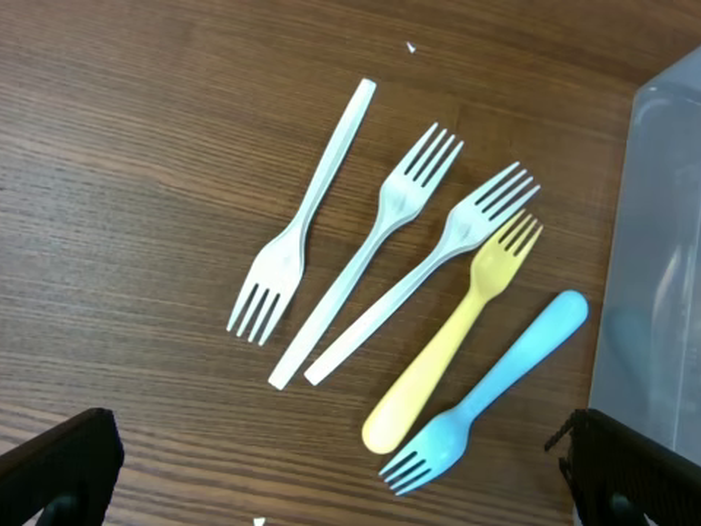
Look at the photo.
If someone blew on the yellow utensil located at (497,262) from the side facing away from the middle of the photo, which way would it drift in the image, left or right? left
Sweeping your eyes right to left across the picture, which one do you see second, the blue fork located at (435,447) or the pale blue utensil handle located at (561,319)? the blue fork
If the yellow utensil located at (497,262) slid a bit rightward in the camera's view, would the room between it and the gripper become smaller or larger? larger
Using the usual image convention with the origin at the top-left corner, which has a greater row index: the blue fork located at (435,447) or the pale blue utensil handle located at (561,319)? the blue fork
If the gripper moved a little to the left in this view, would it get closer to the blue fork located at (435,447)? no
